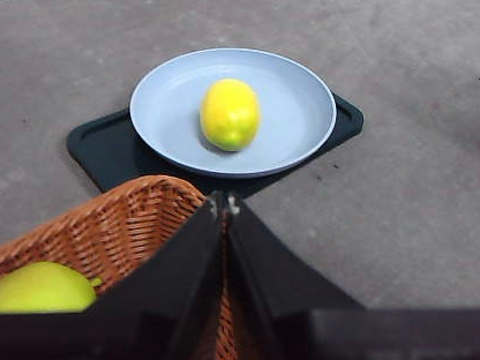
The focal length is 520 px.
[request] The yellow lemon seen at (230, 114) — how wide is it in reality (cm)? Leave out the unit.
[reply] 5.5
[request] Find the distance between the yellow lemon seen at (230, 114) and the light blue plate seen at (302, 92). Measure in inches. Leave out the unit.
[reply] 5.0
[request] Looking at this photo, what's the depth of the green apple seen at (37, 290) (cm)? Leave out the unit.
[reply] 28.5
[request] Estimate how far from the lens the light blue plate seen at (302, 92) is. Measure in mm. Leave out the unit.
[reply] 561
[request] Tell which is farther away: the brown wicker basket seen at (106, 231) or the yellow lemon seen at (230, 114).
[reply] yellow lemon
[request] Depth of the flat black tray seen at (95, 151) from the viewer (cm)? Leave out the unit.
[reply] 49.5
